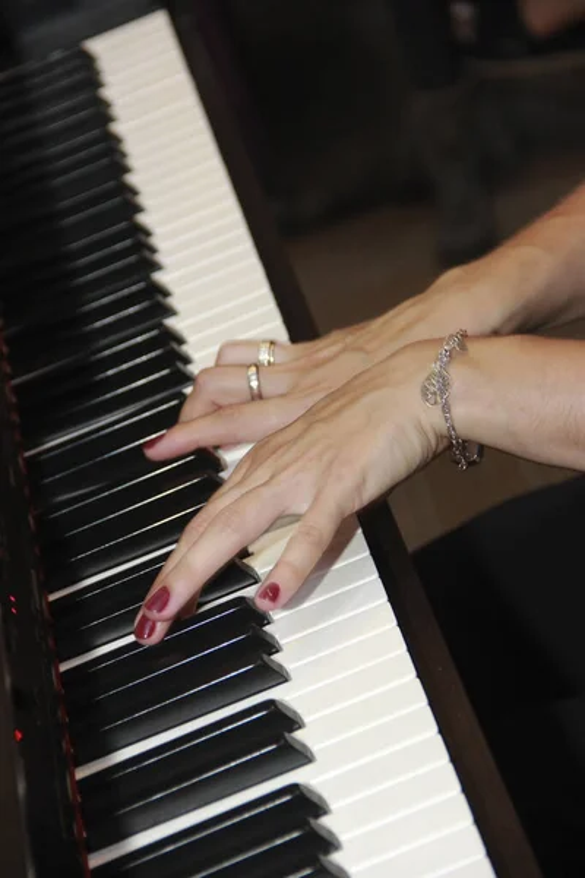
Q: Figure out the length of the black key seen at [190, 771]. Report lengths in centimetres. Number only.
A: 9.1
